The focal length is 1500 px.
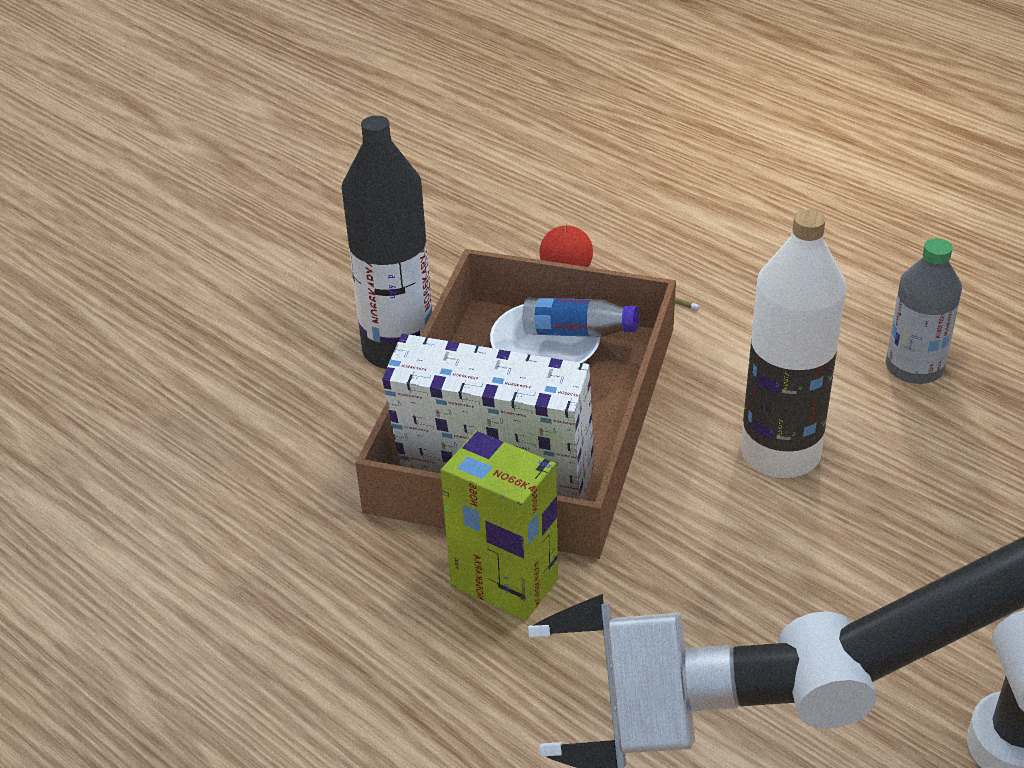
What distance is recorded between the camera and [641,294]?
178.2 cm

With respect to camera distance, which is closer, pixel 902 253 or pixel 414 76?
pixel 902 253

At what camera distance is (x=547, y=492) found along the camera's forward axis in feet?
4.650

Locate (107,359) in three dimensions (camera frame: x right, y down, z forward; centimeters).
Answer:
(-48.6, -2.9, 180.2)

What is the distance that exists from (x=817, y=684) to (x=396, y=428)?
579mm

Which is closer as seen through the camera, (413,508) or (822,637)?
(822,637)

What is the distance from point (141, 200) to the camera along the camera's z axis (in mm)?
2051

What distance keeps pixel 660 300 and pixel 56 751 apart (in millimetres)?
838

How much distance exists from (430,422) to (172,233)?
2.060 feet

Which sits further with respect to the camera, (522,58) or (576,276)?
(522,58)

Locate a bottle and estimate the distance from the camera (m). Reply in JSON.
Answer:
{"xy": [577, 317], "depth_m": 1.724}

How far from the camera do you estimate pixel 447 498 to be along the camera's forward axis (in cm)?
143.2

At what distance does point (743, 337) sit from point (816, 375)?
276 mm

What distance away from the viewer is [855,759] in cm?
135.5

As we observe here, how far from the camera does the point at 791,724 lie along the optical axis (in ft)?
4.543

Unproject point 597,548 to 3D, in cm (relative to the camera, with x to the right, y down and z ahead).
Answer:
(8.7, 16.8, 153.3)

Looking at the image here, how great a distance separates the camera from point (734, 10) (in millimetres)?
2400

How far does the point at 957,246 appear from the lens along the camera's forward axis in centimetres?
191.9
